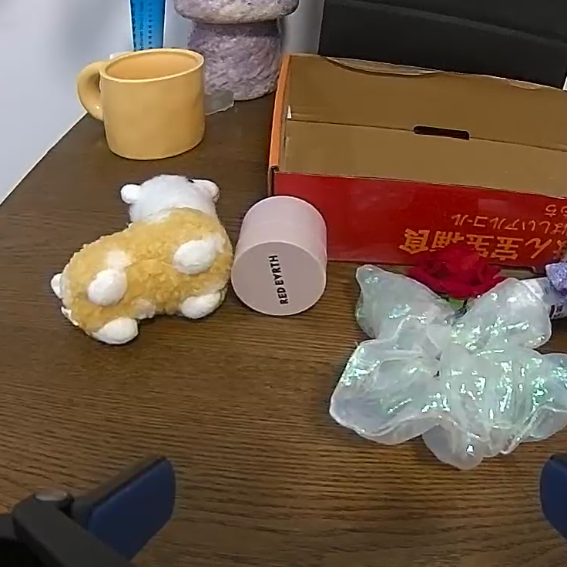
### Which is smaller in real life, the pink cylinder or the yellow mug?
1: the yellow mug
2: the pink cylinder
2

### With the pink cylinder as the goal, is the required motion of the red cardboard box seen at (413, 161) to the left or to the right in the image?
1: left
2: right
1

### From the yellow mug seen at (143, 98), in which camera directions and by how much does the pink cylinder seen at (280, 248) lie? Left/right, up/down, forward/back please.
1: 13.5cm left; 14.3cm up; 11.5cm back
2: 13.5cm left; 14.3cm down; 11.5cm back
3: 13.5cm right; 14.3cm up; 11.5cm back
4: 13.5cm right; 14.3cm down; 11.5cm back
4

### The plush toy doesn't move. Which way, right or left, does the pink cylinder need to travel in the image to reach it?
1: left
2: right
1

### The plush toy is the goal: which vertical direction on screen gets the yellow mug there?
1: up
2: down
2

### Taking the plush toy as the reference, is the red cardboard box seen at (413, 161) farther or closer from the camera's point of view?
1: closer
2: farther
2

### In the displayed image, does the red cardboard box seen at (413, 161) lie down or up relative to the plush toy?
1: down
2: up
2

